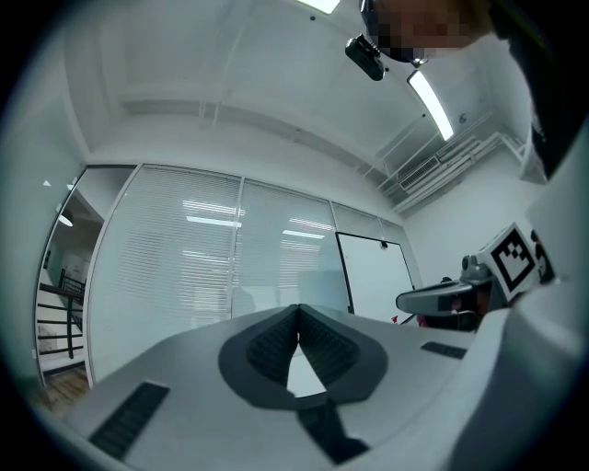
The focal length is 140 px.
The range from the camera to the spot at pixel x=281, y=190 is 57.3in.
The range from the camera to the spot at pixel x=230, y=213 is 43.6in.
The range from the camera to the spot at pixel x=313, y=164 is 77.4in.
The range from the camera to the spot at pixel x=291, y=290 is 41.8in.
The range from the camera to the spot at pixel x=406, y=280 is 51.2in.
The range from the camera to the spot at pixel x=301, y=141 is 81.0in.
